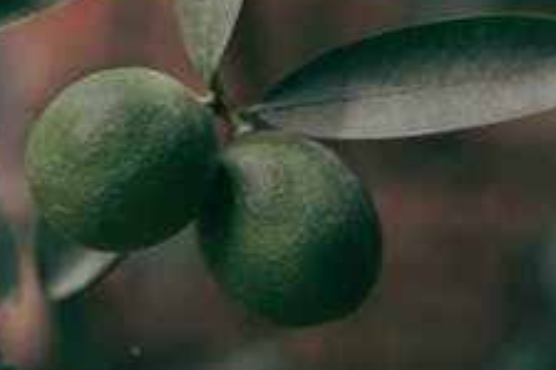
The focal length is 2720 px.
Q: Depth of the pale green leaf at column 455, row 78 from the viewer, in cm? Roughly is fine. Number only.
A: 40
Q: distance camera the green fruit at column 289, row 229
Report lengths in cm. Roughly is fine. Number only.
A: 39
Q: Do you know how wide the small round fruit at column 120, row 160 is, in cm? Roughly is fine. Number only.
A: 3
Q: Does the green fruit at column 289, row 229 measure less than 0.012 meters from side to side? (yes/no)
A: no
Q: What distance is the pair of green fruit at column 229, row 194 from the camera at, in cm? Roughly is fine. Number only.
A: 40
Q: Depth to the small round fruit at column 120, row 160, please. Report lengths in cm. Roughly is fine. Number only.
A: 39
